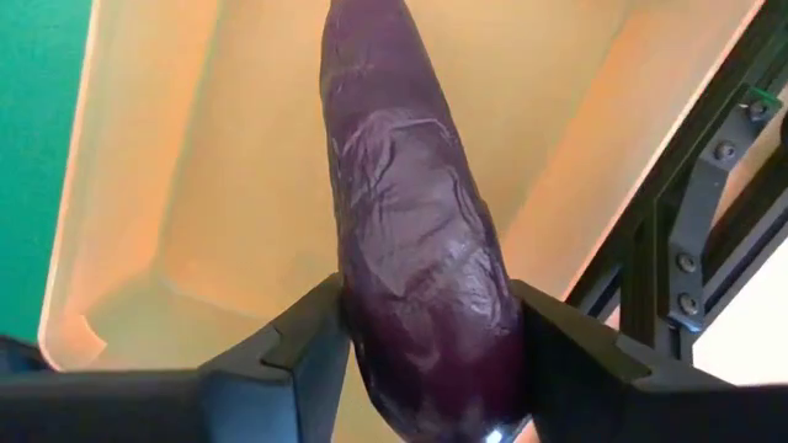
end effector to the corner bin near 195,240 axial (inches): 3.9
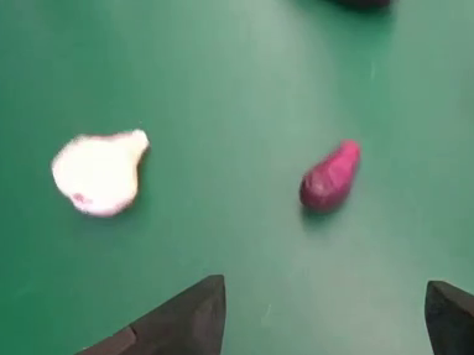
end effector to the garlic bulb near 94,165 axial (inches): 4.9
